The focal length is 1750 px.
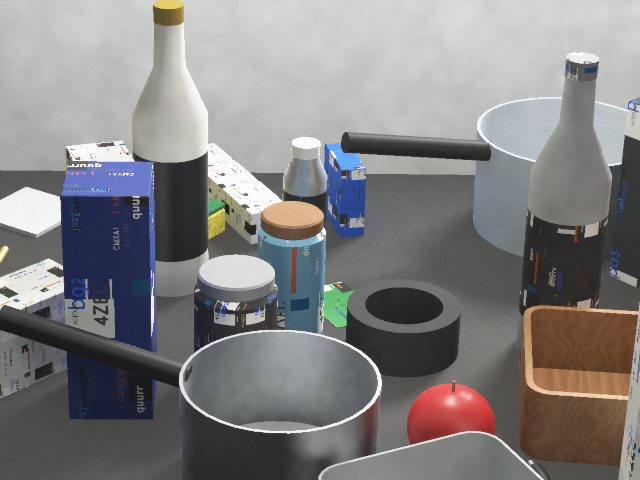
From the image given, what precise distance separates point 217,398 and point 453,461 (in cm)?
22.1

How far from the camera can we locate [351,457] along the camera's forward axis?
4.701ft

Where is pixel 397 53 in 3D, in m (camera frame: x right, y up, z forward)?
(0.100, 0.241, 2.267)

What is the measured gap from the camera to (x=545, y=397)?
1.513 metres

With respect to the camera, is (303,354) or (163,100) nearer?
(303,354)

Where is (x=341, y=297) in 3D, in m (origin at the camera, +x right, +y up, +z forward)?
(0.022, -0.059, 1.804)

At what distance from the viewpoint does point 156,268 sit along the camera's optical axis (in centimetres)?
178.5

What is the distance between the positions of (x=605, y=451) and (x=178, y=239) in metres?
0.496

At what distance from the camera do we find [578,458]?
1.536 meters

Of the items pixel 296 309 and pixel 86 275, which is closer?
pixel 86 275

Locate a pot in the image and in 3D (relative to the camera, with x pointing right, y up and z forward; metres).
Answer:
[247,396], at (-0.065, -0.140, 1.562)

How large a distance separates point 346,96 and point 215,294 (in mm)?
762

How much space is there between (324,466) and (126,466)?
197 millimetres

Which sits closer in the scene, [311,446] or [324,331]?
[311,446]

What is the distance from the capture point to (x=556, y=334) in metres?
1.663

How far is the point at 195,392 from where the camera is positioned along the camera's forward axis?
4.965ft

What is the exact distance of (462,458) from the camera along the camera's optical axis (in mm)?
1470

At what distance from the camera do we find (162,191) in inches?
68.70
